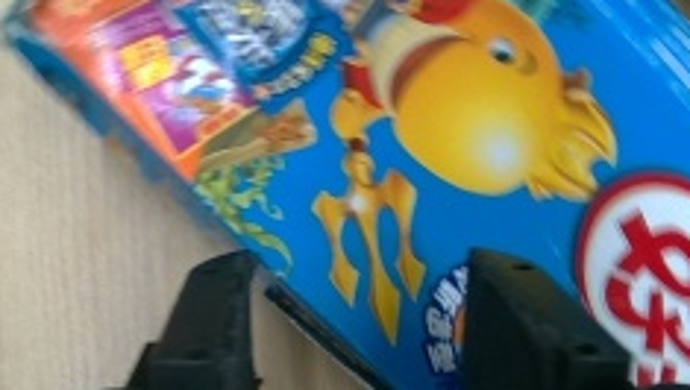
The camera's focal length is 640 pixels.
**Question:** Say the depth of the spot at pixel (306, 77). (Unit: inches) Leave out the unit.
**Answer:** 4.6

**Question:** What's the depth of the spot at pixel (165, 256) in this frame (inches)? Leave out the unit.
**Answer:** 5.4

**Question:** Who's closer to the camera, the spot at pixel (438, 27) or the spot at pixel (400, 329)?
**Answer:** spot at pixel (400, 329)

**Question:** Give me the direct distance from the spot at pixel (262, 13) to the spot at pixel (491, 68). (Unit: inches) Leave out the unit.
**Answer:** 1.9

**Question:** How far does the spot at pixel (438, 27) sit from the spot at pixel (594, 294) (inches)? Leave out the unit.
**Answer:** 2.4

